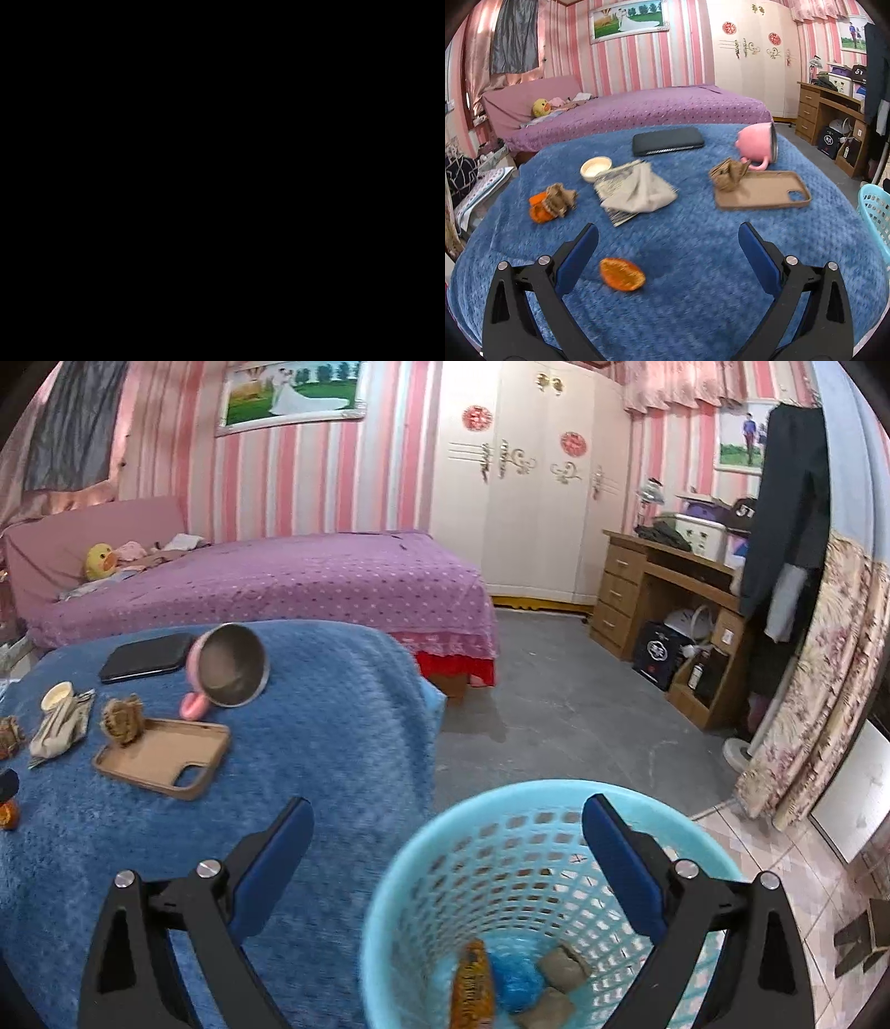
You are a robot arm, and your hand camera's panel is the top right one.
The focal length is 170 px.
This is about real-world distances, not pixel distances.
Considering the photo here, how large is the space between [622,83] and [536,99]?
4.919 ft

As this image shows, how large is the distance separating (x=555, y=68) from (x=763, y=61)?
3111 mm

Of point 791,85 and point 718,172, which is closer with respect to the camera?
point 718,172

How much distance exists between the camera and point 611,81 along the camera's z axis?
2.494 metres

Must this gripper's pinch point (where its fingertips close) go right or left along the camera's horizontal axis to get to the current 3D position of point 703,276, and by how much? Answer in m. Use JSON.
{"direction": "right", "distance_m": 0.034}

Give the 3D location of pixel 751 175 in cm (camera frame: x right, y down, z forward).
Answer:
(13.4, -0.3, 25.0)

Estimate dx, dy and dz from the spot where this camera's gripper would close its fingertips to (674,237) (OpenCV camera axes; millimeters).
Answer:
(8, 31, 47)

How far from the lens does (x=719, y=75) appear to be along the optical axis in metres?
1.944

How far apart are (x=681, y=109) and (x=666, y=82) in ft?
6.576

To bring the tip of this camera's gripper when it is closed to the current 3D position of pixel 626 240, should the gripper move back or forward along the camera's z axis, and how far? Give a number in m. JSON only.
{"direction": "forward", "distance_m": 0.048}

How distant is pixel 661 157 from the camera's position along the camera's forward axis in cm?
33.5

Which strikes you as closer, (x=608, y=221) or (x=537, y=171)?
(x=608, y=221)

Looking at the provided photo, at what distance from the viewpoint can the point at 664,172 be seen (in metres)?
0.290

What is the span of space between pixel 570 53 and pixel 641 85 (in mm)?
1547

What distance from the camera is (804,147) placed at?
4.822 feet

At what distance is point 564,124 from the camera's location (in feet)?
3.180

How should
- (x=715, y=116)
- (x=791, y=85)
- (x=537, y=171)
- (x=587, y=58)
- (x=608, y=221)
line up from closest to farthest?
1. (x=608, y=221)
2. (x=537, y=171)
3. (x=715, y=116)
4. (x=791, y=85)
5. (x=587, y=58)

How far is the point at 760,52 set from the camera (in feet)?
5.561

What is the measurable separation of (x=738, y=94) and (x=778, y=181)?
122.1 centimetres

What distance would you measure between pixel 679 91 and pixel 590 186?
151.7 cm

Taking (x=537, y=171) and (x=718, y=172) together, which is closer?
(x=718, y=172)

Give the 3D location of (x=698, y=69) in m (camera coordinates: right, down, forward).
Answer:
(0.506, -1.764, 2.422)

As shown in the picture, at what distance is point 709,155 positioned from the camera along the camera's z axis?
0.324m

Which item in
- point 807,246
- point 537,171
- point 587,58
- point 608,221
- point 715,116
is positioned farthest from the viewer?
point 587,58

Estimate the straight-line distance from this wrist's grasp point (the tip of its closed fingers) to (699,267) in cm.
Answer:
6.1

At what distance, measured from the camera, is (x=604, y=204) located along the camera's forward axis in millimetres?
213

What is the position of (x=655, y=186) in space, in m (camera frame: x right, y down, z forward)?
(-0.015, 0.013, 0.222)
